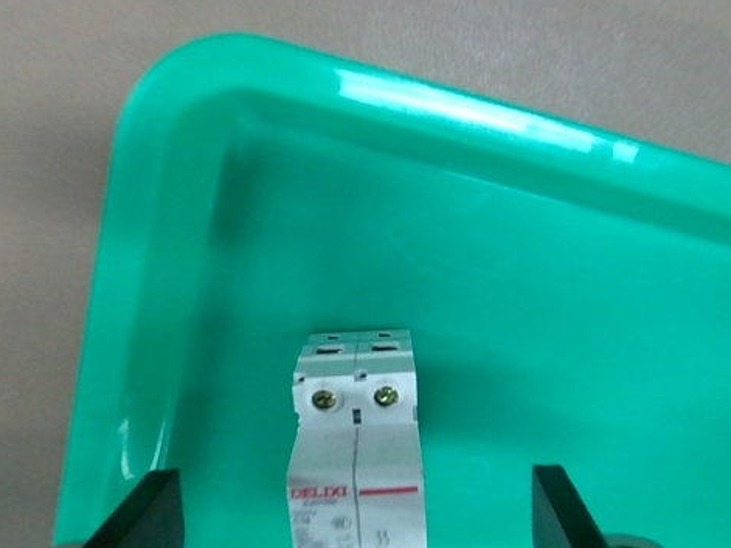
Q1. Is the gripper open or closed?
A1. Open

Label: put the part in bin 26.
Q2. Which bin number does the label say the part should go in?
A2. Bin 26

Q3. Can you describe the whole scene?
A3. A white device with two screws and red markings sits in a shiny green tray with a rounded corner. The tray rests on a grey-brown surface, and two dark gripper fingers show at the bottom edge of the view.

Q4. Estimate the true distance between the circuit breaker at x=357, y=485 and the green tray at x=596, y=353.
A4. 105 mm

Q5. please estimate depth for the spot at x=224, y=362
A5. 217 mm

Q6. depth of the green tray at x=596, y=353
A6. 212 mm

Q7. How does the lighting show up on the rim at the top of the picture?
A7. It leaves a bright white streak of glare there.

